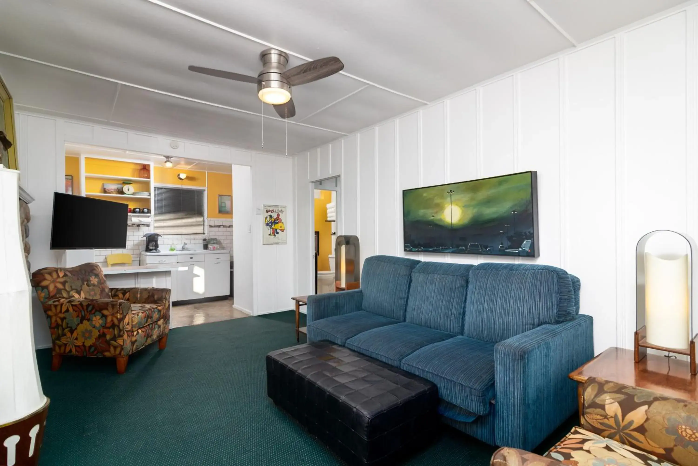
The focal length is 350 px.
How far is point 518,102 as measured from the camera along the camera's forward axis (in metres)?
2.88

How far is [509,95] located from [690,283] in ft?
6.01

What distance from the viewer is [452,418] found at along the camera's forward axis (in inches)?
84.0

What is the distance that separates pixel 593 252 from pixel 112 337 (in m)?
4.04

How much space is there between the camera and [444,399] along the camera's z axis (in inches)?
81.9

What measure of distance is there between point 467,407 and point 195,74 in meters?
3.14

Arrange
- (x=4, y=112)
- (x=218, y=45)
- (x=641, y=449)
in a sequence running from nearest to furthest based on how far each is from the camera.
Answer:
(x=641, y=449) < (x=218, y=45) < (x=4, y=112)

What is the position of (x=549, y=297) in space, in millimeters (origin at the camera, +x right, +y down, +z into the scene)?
(1345, 434, 2330)

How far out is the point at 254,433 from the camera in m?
2.23

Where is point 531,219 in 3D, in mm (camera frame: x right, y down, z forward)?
(1444, -109, 2736)

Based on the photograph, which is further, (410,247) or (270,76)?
(410,247)

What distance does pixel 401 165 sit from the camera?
12.8 feet

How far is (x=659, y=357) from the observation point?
2068mm

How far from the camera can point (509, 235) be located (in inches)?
113

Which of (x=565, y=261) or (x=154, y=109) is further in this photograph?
(x=154, y=109)

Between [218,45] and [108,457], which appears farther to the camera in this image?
[218,45]

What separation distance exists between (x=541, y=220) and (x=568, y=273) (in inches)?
18.1

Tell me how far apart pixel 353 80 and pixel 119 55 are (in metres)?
1.80

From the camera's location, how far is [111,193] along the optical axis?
6273mm

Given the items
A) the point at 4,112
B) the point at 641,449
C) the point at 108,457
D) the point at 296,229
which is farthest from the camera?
the point at 296,229

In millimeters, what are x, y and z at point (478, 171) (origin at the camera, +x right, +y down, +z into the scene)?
(1175, -560, 3143)

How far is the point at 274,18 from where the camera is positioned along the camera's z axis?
213 centimetres

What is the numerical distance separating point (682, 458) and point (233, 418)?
2371 millimetres
